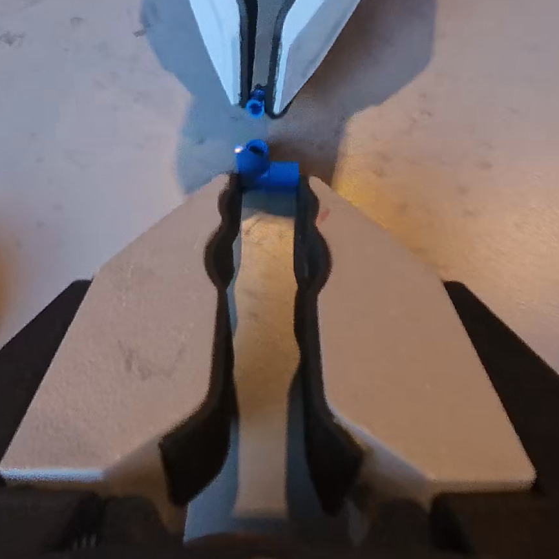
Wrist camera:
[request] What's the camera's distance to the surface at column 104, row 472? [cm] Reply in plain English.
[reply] That's 7 centimetres.
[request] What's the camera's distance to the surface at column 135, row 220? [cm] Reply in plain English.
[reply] That's 15 centimetres.
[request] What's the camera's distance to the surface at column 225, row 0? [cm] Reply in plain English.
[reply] That's 12 centimetres.
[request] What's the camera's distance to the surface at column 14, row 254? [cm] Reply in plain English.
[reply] That's 15 centimetres.
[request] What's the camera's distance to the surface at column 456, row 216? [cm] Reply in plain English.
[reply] That's 15 centimetres.
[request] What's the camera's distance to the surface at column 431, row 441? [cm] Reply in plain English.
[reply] That's 7 centimetres.
